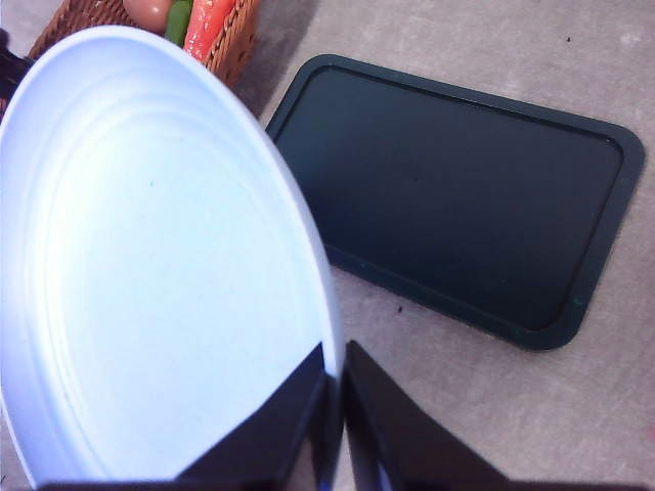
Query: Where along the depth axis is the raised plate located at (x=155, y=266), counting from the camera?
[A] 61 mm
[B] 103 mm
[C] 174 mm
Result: [C] 174 mm
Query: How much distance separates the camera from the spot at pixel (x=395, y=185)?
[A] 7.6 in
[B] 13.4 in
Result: [B] 13.4 in
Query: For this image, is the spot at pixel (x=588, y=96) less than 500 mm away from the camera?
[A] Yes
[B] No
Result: [A] Yes
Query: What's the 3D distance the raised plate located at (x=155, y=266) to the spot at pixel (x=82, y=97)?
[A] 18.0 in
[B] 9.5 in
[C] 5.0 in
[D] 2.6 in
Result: [D] 2.6 in
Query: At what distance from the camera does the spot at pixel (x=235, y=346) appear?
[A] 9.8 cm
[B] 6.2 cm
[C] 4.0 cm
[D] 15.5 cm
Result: [D] 15.5 cm
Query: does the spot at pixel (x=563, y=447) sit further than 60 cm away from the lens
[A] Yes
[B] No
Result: [B] No
